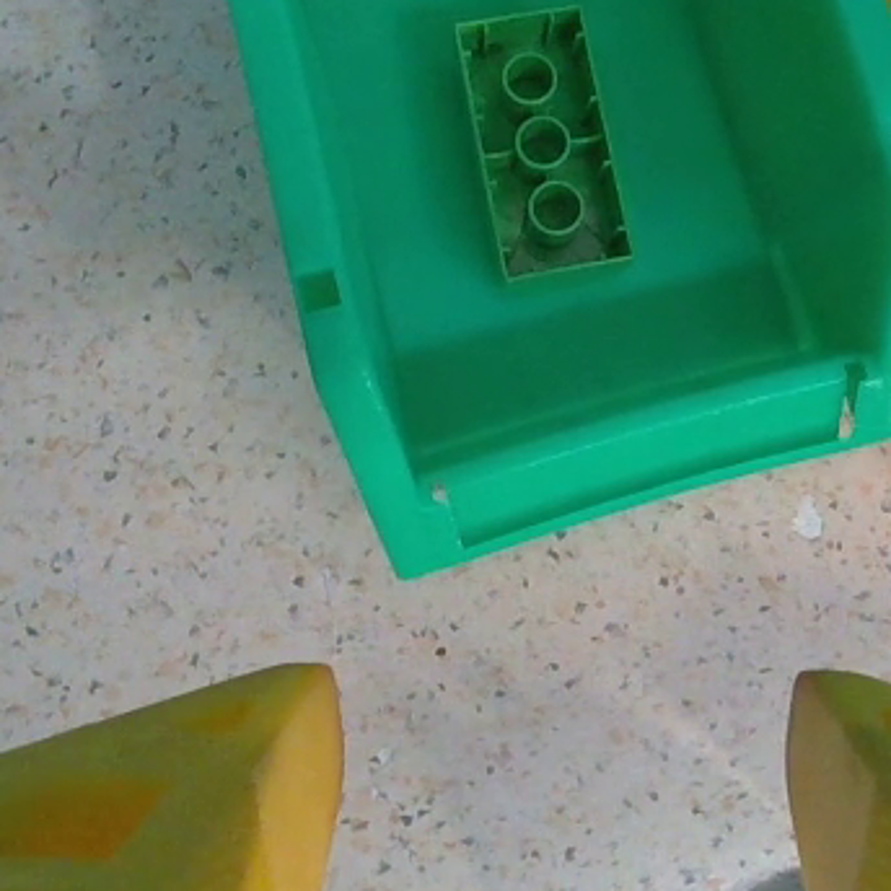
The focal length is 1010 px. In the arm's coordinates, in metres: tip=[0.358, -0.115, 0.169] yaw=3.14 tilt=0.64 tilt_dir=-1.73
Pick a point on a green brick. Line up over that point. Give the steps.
Green brick: at (545, 148)
Where the gripper would land: (491, 592)
Gap right in the image ≈ 0.011 m
Gap up in the image ≈ 0.107 m
Image right, in the arm's axes = (cos(yaw), sin(yaw)) = (cos(3.14), sin(3.14)) = (-1.000, 0.002)
Image up, in the arm's axes = (-sin(yaw), cos(yaw)) = (-0.002, -1.000)
Move = gap right × image right + gap up × image up = 0.011 × (-1.000, 0.002) + 0.107 × (-0.002, -1.000) = (-0.011, -0.107) m
Target = tip + move = (0.358, -0.115) + (-0.011, -0.107) = (0.347, -0.222) m
Distance to move = √((-0.011)² + (-0.107)²) = 0.108 m
Already lined up (within 0.02 m)? 0.108 ≥ 0.02, so no
